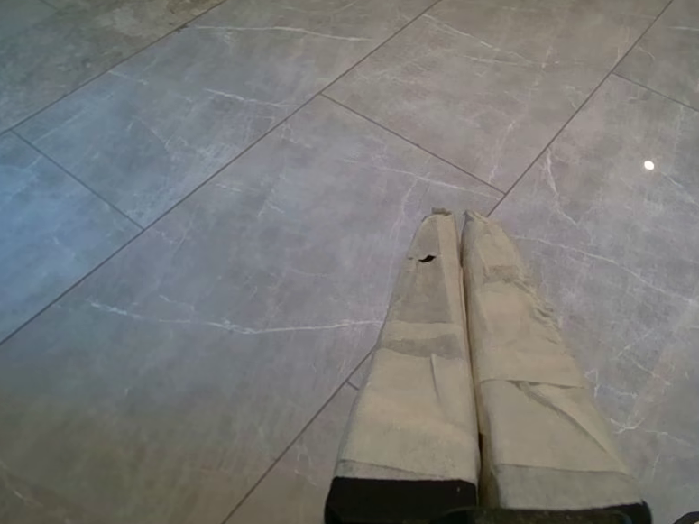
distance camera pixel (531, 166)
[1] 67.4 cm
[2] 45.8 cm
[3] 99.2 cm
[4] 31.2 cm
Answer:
3
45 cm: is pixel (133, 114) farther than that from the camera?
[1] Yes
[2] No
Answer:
1
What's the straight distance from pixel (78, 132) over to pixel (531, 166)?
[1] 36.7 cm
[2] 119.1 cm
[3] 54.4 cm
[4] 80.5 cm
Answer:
4
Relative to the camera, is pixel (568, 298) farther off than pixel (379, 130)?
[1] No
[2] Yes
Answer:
1
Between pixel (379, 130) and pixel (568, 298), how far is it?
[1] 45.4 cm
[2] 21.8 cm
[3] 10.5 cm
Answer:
1
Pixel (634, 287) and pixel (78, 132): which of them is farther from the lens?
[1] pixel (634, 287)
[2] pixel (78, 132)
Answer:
2
